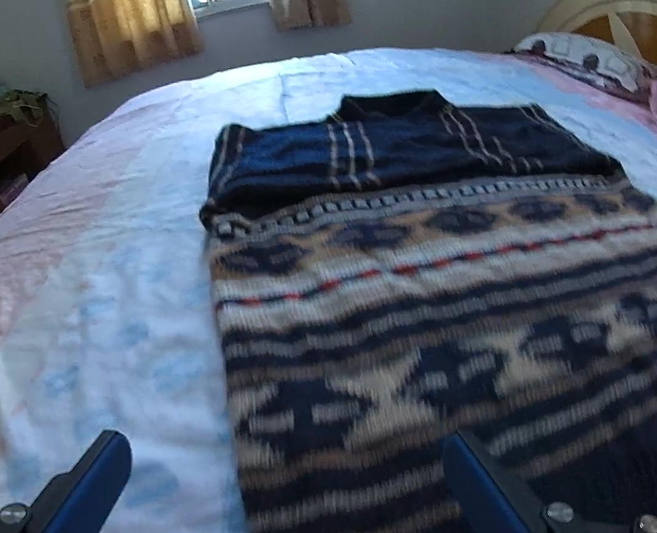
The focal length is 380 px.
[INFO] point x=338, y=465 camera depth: 133 millimetres.
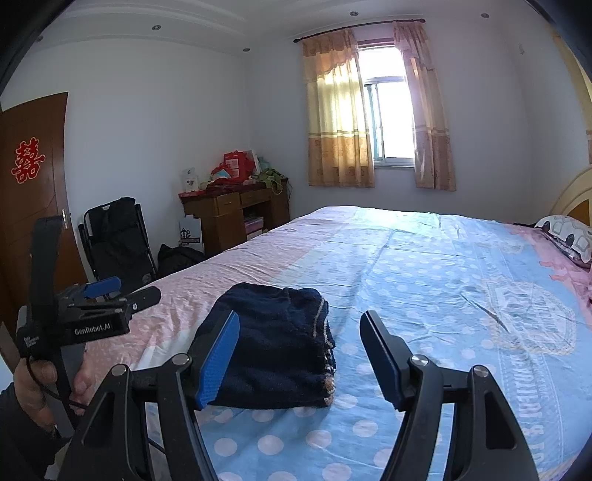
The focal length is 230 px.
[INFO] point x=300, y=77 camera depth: 2106 millimetres.
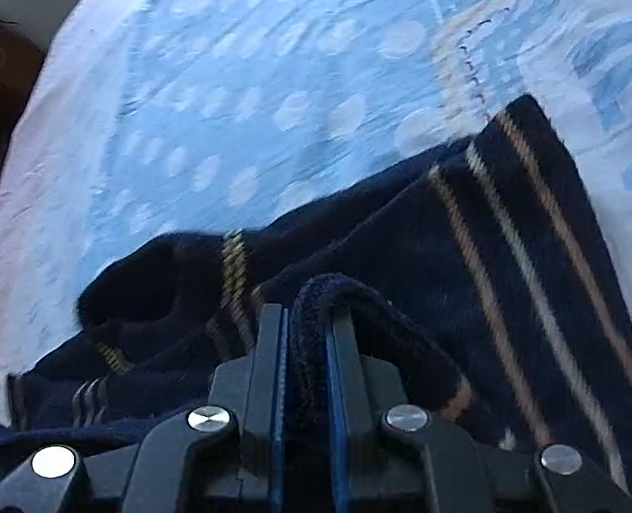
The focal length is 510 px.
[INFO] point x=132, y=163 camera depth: 471 millimetres.
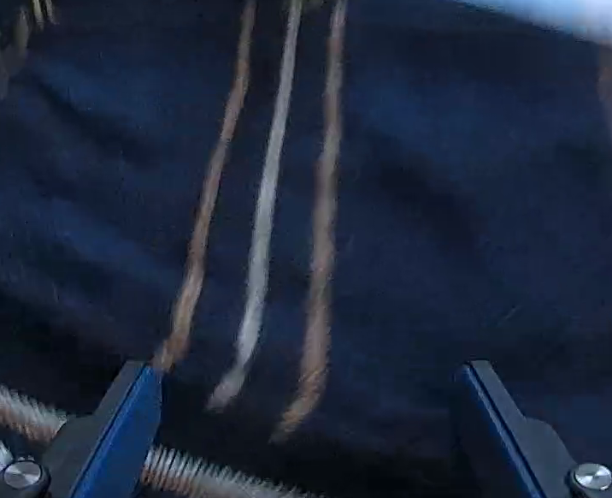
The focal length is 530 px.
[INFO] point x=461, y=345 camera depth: 122 millimetres.
